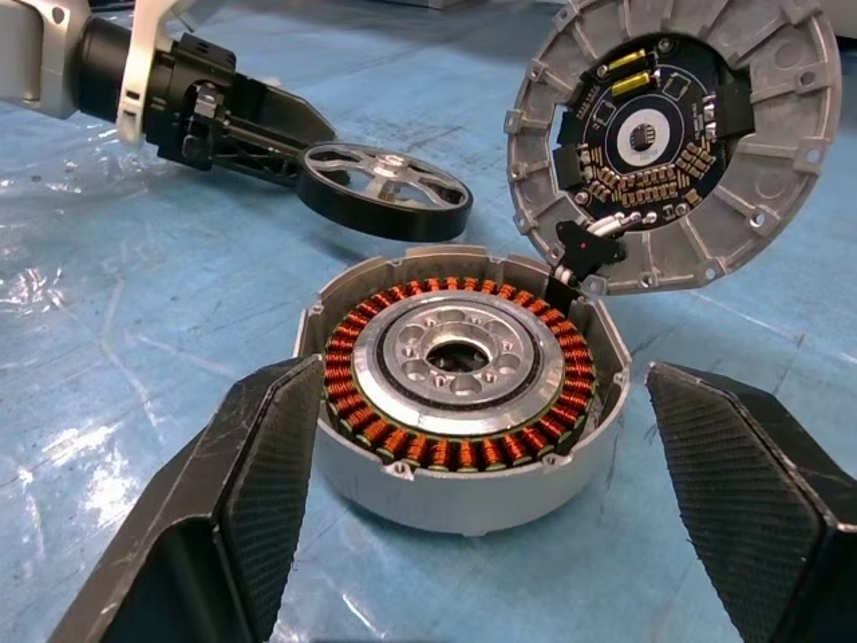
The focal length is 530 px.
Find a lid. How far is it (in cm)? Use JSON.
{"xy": [679, 153], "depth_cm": 14.5}
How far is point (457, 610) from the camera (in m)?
0.127
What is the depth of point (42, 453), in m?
0.161
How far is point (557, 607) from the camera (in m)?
0.126
